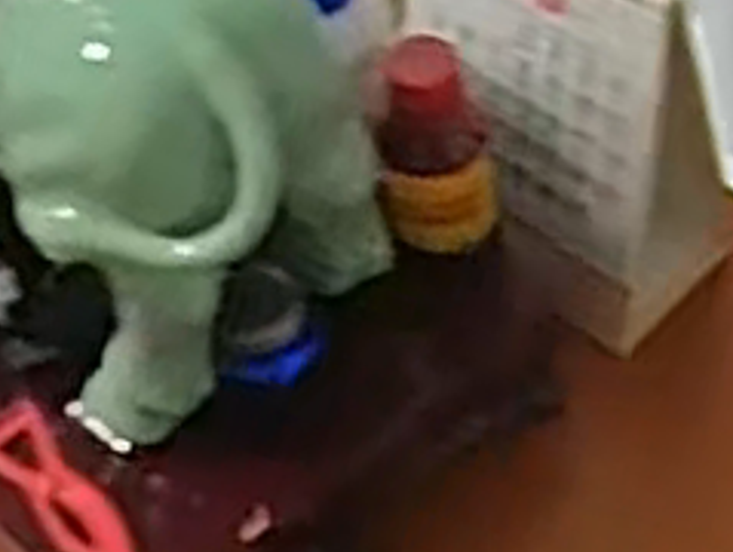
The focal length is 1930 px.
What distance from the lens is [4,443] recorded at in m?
0.763

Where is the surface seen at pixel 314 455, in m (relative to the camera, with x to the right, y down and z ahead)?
(-0.021, 0.073, 0.784)

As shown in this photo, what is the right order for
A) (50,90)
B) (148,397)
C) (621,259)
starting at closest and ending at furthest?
(50,90), (148,397), (621,259)

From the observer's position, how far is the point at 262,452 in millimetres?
775

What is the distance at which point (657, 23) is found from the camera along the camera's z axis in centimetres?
74.0

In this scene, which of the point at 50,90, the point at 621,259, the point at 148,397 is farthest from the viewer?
the point at 621,259

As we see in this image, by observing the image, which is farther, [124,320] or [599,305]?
[599,305]

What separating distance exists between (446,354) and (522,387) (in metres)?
0.046

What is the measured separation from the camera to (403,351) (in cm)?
79.5

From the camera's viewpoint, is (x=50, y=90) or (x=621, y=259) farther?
(x=621, y=259)

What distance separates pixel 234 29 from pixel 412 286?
0.567 ft

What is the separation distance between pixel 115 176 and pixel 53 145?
33 mm

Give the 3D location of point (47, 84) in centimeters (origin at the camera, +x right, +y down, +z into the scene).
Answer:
(-10.7, -6.4, 65.4)

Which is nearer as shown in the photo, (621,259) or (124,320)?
(124,320)

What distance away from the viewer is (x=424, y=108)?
0.739 m

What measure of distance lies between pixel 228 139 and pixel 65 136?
61 mm

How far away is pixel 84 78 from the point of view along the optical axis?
0.653 m

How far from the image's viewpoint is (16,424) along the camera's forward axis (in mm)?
767

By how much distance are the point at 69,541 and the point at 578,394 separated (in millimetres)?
256

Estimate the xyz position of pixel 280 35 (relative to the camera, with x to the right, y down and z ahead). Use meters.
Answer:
(-0.029, -0.082, 0.664)

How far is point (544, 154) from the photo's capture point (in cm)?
81.8

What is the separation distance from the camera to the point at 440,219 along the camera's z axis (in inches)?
29.95
